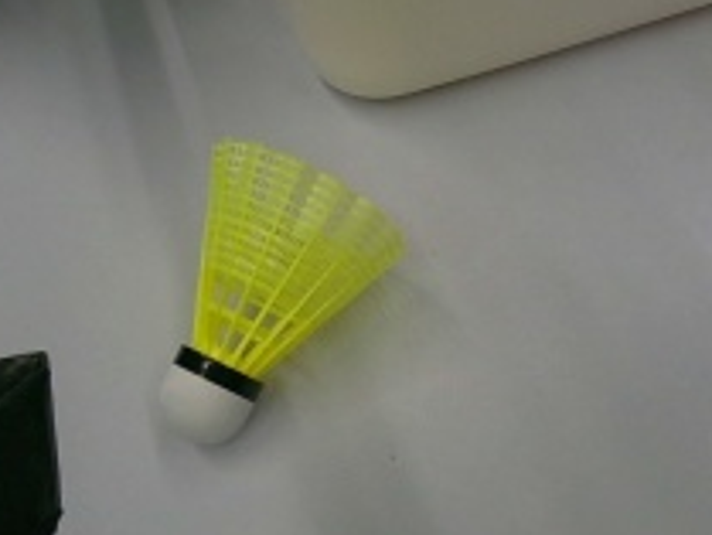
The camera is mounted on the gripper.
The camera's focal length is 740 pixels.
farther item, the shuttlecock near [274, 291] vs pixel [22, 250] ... Pixel [22, 250].
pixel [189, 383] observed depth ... 20 cm.
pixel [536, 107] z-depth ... 29 cm.
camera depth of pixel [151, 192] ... 27 cm.
